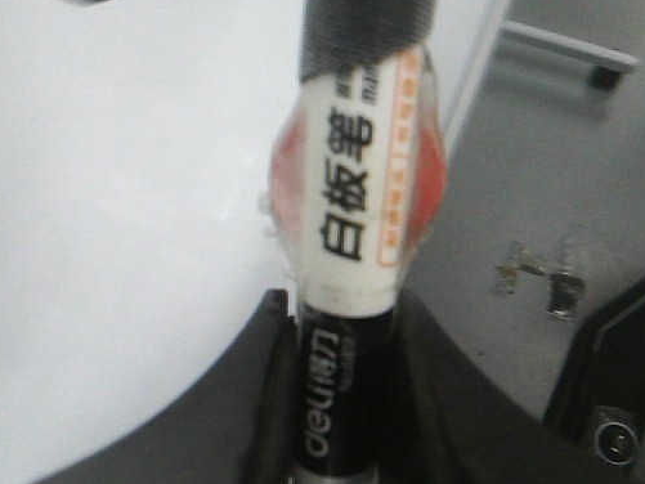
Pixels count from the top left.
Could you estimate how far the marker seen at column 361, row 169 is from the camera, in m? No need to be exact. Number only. 0.09
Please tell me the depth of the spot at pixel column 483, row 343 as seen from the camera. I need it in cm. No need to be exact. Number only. 107
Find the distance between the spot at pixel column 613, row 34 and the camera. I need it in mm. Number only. 1166
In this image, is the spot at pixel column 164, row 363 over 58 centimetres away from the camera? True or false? false
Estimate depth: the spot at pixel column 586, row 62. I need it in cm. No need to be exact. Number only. 116
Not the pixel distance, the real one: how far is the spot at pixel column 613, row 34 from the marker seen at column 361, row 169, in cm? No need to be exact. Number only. 127
